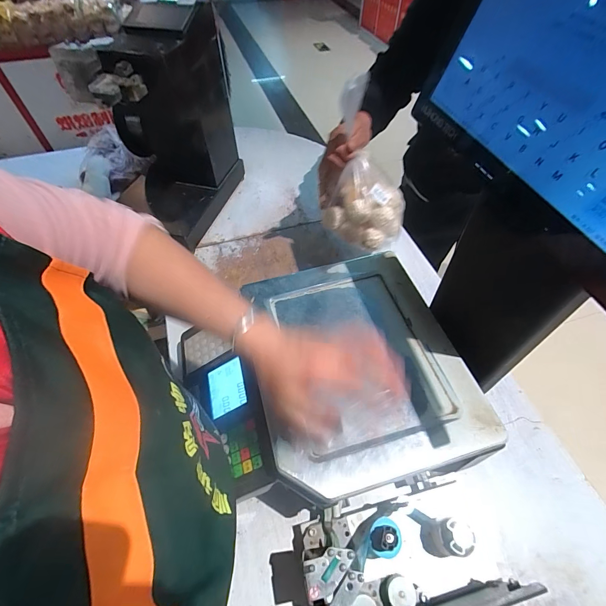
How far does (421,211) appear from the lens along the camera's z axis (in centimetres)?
86.0

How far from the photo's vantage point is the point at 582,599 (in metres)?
0.430

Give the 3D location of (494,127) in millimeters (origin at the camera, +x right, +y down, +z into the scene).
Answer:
(183, -168, 314)

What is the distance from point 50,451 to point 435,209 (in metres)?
0.849

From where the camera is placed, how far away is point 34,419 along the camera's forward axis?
0.559 feet

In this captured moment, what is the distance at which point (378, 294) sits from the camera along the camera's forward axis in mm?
542

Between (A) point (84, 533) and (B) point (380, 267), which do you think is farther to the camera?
(B) point (380, 267)

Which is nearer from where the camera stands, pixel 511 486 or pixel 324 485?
pixel 324 485

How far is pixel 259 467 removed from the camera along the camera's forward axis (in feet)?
1.447

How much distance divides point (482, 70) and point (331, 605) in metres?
0.577

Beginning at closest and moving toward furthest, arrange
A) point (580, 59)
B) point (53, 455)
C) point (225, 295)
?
point (53, 455) < point (580, 59) < point (225, 295)

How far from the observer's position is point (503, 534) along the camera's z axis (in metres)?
0.473

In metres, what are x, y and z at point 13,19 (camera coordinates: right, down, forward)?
(-1.596, -1.564, 1.813)

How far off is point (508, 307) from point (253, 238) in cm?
59.8

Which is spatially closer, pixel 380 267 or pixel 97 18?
pixel 380 267

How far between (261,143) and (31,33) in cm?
186.9

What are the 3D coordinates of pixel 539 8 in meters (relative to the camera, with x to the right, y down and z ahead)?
(0.196, -0.244, 0.272)

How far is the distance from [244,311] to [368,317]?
0.230 m

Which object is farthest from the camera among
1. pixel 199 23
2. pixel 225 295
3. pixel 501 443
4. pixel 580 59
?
pixel 199 23

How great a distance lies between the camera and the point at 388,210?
623 mm

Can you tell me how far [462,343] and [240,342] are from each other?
13.91 inches

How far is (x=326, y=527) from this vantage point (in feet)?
1.471

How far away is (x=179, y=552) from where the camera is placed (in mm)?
234
